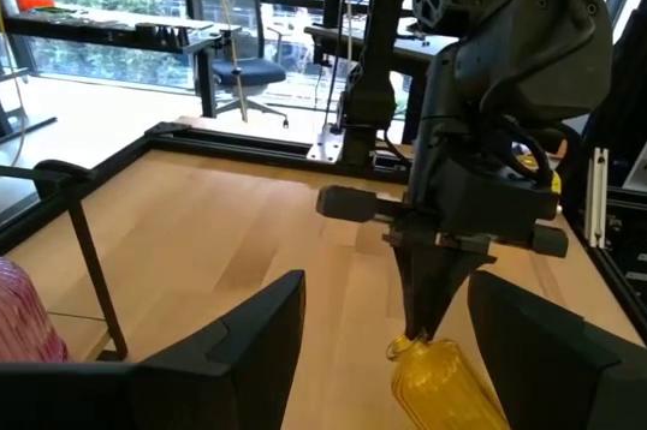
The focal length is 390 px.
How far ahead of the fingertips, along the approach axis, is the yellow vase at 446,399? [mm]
108 mm.
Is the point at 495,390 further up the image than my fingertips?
No.
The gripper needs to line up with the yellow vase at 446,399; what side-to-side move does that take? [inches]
2.2 in right.
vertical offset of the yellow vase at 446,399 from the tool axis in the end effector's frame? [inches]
5.9 in down.
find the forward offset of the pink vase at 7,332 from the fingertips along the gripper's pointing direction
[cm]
9.3 cm.
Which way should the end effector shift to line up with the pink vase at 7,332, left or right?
Left.
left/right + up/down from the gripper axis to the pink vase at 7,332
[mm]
212 mm left, 86 mm down.
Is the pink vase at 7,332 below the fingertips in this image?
Yes.
